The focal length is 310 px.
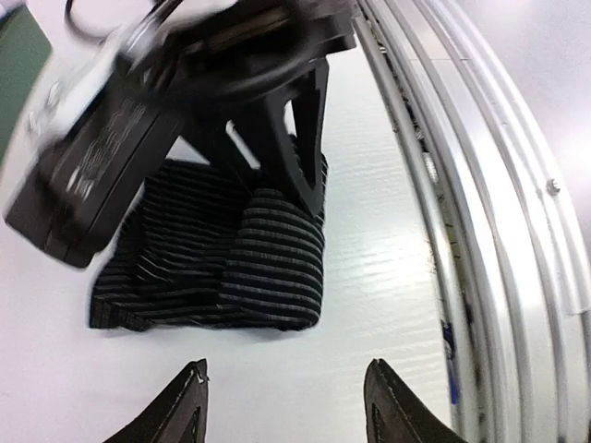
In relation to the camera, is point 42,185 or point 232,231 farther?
point 232,231

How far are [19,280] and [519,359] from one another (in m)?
0.369

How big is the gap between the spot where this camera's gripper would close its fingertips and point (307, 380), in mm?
76

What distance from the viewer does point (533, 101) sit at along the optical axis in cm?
18.7

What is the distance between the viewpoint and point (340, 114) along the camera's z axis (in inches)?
8.42

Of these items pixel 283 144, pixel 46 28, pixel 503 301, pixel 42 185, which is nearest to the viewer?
pixel 42 185

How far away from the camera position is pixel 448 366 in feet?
0.492

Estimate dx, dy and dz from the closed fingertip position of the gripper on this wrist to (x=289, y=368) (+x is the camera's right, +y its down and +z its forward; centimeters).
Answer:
(0.2, 3.2, 6.8)

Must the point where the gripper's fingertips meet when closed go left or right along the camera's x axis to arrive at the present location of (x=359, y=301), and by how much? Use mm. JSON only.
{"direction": "right", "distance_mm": 41}

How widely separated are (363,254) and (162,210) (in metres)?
0.124

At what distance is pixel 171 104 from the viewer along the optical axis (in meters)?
0.104

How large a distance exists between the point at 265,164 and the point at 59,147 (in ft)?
0.281

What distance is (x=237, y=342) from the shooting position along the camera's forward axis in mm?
169

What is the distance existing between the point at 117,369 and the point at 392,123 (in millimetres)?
251

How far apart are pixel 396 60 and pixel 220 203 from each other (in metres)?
0.179

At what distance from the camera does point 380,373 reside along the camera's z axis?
0.081 meters

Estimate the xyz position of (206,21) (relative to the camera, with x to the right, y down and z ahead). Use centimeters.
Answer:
(-2.9, -7.1, 9.7)

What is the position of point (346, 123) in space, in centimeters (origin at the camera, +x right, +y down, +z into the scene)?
(4.2, -6.5, 21.1)

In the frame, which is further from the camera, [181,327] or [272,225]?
[181,327]

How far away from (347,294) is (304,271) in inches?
1.50

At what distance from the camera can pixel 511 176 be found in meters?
0.171

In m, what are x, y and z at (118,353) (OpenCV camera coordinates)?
(-0.109, 0.090, 0.172)

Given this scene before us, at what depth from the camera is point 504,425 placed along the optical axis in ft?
0.402

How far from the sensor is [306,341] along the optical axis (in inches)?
6.52

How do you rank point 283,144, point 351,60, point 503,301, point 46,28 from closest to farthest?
point 283,144 → point 503,301 → point 351,60 → point 46,28

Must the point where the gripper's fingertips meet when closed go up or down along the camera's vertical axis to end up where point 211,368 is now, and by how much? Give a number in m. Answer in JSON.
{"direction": "down", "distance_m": 0.036}

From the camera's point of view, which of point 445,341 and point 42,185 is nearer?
point 42,185
